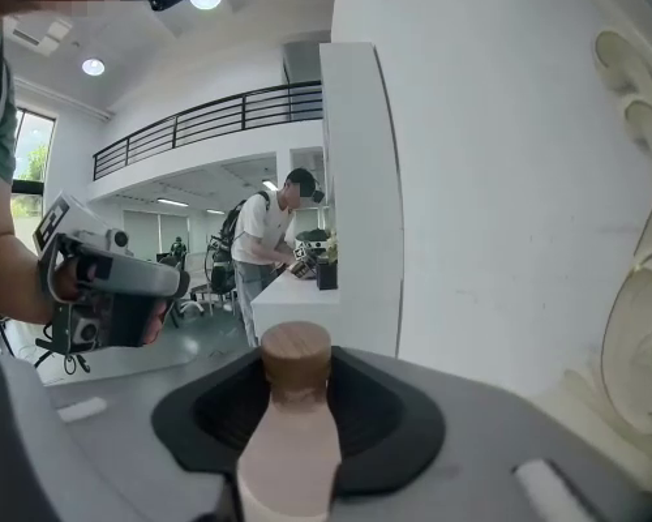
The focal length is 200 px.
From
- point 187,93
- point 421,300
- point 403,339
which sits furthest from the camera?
point 187,93

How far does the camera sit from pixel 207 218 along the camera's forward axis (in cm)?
546.9

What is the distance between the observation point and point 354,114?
0.643 metres

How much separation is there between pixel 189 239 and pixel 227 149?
14.702ft

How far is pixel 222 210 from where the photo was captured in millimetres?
5235

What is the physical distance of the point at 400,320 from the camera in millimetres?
775

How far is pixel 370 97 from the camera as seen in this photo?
63.3 cm

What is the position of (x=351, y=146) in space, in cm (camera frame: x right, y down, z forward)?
(10.1, -42.0, 66.3)

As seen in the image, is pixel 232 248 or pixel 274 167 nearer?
pixel 232 248

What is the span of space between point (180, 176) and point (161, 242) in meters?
3.085

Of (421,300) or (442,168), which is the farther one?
(421,300)

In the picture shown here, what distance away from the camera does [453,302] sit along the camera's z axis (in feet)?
1.339

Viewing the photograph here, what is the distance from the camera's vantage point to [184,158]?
2429 mm

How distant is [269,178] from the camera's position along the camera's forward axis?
3.781 metres

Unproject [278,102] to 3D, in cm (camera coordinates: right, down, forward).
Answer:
(-68.5, -246.1, 246.2)

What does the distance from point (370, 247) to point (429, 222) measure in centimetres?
25.3

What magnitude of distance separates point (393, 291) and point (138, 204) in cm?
654.0

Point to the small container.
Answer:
(290, 439)
